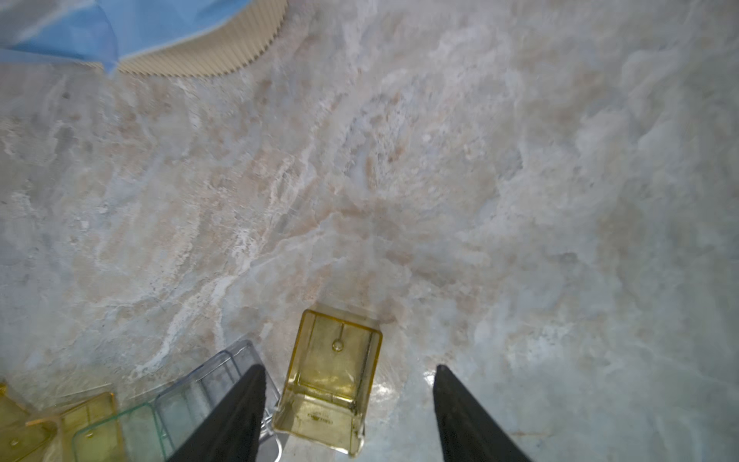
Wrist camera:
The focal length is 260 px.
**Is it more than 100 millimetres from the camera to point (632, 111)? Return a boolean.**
True

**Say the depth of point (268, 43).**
178 millimetres.

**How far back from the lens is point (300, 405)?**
151 millimetres.

